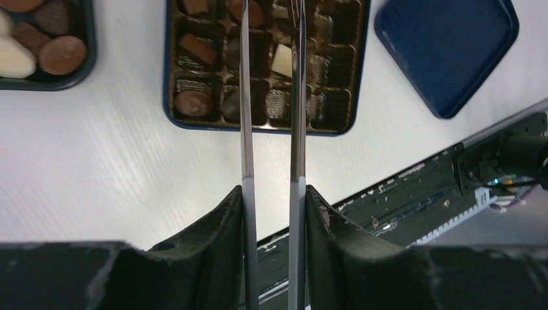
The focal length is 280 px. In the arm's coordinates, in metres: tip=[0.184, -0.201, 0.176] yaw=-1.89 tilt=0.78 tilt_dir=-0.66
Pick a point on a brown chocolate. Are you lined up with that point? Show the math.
Brown chocolate: pixel (27, 35)
Where the gripper would land if it went straight down: (227, 150)
Gap right in the picture ≈ -0.158 m
Gap up in the picture ≈ 0.104 m
Picture right, in the arm's axes = (cos(yaw), sin(yaw)) = (cos(-1.89), sin(-1.89)) = (-0.314, -0.949)
Picture up, in the arm's axes = (-sin(yaw), cos(yaw)) = (0.949, -0.314)
Move = gap right · picture right + gap up · picture up = -0.158 · (-0.314, -0.949) + 0.104 · (0.949, -0.314) = (0.148, 0.117) m
New position = tip + move = (0.184, -0.201) + (0.148, 0.117) = (0.332, -0.084) m
Length of the move = √(0.148² + 0.117²) = 0.189 m
Lined up (within 0.02 m)? 0.189 ≥ 0.02, so no
